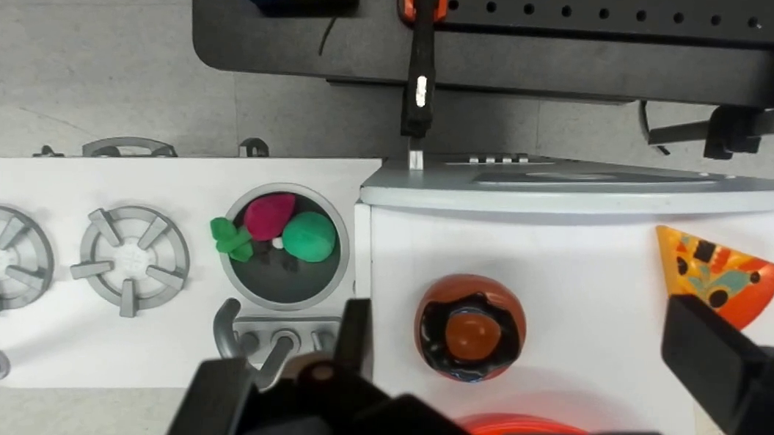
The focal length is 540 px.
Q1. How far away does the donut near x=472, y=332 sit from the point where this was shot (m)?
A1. 0.282 m.

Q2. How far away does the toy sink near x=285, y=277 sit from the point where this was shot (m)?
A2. 0.720 m.

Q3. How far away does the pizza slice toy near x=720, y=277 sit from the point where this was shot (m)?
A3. 0.286 m.

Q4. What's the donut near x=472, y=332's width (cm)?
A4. 5.8 cm.

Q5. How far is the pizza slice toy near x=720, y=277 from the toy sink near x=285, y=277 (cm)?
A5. 55.3 cm.

